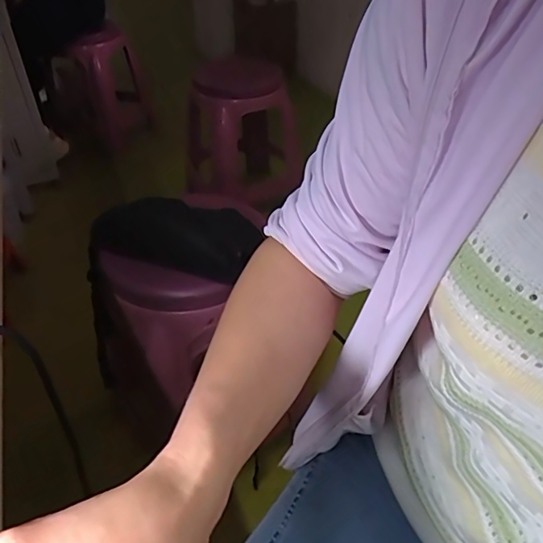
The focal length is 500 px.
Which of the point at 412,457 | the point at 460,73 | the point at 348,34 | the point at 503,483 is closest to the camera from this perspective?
the point at 460,73

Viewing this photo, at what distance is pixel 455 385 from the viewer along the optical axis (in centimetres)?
26.1

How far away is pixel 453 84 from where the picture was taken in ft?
0.655

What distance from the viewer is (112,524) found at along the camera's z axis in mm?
185

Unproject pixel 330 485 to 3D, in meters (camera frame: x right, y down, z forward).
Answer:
(0.053, 0.191, 0.447)

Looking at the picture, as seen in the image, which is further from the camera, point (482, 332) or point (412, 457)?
point (412, 457)

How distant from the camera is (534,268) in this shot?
19.6 cm

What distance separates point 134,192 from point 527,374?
5.790 ft

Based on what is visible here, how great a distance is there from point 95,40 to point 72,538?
6.573 ft

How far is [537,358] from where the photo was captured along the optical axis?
0.202m

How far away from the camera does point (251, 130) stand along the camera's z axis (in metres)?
1.840

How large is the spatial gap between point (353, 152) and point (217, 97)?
132.0 cm

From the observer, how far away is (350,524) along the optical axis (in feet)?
1.379

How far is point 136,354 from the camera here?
86.5cm

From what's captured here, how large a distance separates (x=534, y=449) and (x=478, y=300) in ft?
0.270

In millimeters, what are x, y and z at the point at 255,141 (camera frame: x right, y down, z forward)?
(-59, -490, 1881)

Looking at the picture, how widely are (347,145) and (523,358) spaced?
14.6 cm

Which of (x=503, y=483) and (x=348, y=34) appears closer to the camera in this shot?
(x=503, y=483)

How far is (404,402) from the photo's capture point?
1.282 ft

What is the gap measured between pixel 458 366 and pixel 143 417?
802 millimetres

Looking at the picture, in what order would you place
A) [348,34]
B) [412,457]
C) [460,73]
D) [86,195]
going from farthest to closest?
[348,34], [86,195], [412,457], [460,73]

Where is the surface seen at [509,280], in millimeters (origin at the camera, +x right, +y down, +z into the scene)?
(98, 4, 205)
